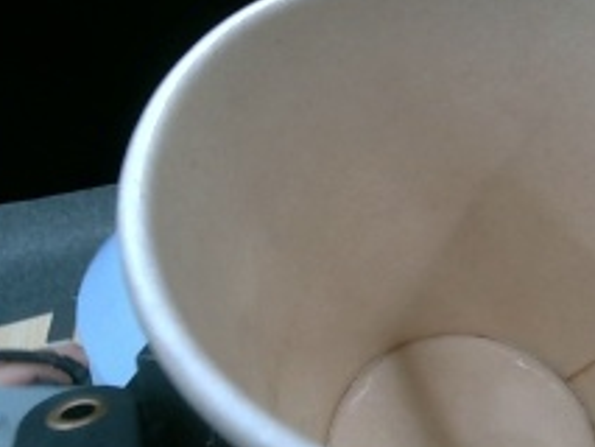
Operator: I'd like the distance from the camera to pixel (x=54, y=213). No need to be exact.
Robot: approx. 184 centimetres
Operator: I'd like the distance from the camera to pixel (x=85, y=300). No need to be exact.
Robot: approx. 24 centimetres
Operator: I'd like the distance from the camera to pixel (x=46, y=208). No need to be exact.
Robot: approx. 187 centimetres
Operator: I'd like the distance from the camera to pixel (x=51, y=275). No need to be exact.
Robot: approx. 166 centimetres
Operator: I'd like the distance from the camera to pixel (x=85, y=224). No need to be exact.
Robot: approx. 178 centimetres
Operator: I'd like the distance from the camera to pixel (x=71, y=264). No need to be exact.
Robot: approx. 168 centimetres
